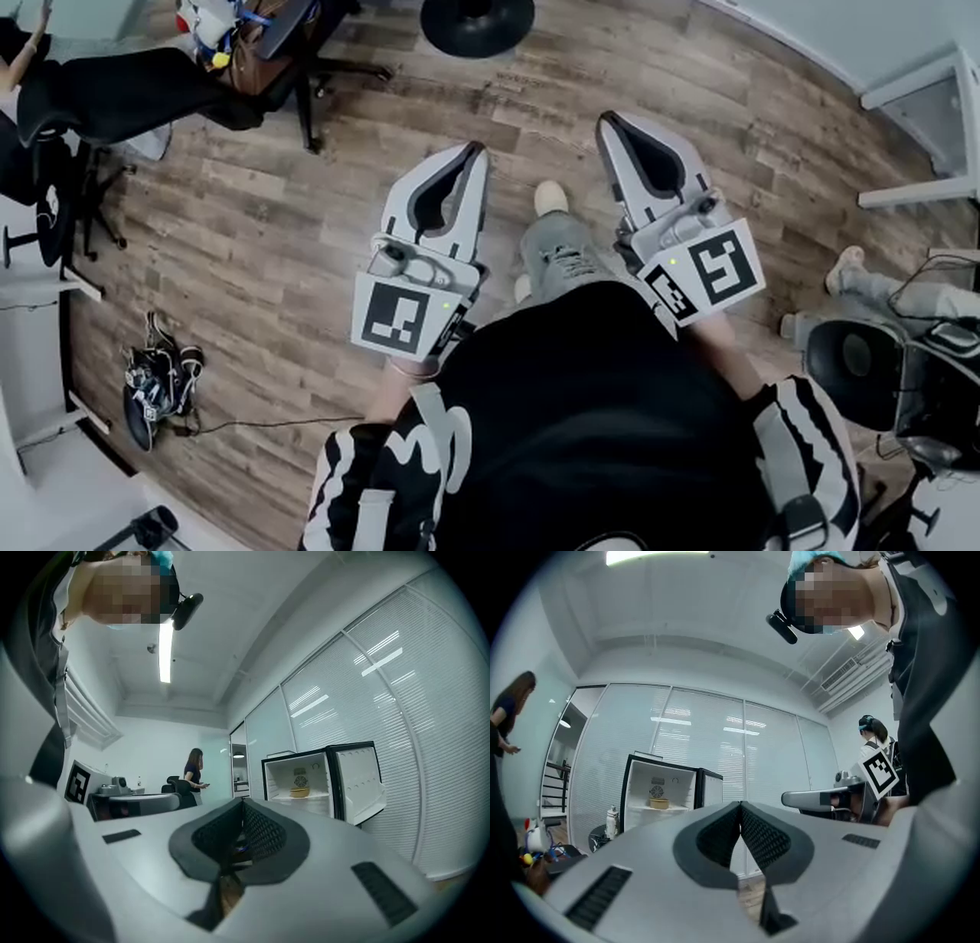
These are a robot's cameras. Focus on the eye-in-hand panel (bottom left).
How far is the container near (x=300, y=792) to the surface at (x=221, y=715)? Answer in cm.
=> Roughly 309.2 centimeters.
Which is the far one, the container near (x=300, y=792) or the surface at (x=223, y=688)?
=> Farther: the surface at (x=223, y=688)
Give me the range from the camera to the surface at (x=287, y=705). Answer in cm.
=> I'd say 146.4 centimeters.
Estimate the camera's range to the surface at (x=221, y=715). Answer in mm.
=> I'd estimate 3315 millimeters.
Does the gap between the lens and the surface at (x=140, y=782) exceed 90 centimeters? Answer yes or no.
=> yes
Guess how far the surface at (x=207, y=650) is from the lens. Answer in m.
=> The surface at (x=207, y=650) sits about 1.851 meters away.
